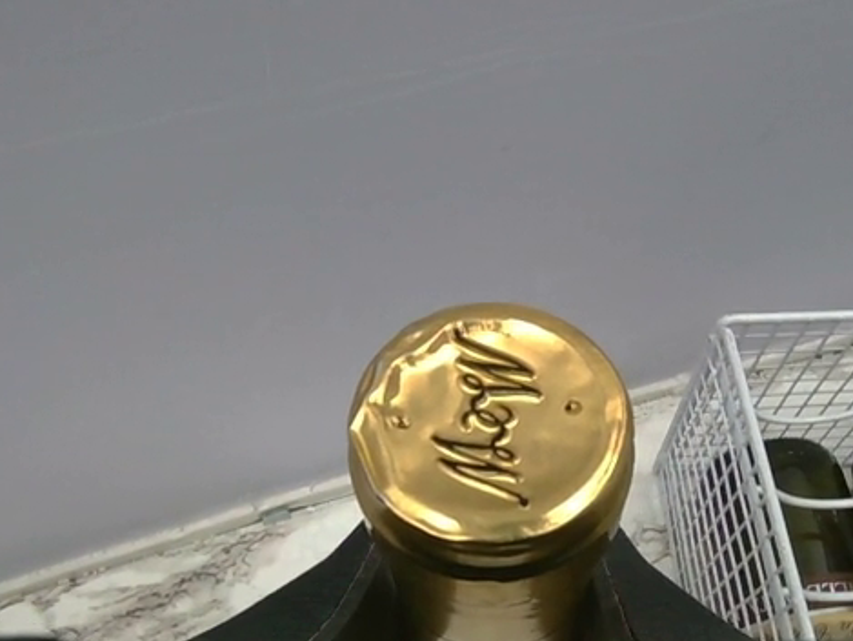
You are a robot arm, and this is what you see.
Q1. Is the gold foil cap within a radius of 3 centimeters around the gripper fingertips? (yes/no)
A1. no

